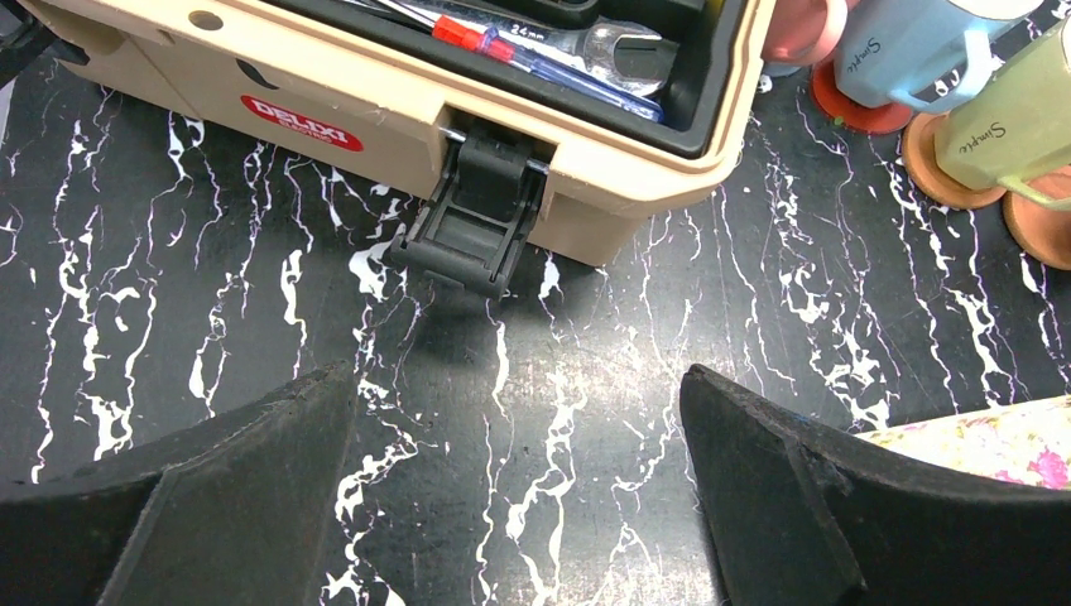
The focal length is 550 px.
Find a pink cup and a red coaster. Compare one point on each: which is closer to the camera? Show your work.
Pink cup: pixel (801, 38), depth ~ 37.3 cm
Red coaster: pixel (879, 120), depth ~ 43.5 cm
Comparison: 37.3 < 43.5
Closer to the camera: pink cup
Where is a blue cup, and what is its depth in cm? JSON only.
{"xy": [908, 38], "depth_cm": 36.0}
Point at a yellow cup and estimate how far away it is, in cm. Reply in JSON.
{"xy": [1002, 139], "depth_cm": 36.5}
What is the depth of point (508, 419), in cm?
36.1
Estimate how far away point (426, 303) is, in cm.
37.6
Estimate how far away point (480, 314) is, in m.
0.376
